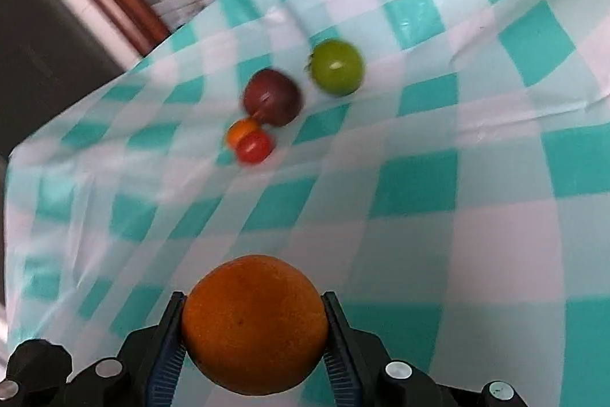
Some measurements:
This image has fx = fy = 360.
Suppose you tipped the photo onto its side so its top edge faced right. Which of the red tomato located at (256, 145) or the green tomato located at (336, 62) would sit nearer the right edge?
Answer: the green tomato
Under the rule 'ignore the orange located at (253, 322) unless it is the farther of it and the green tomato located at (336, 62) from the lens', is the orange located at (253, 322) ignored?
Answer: yes
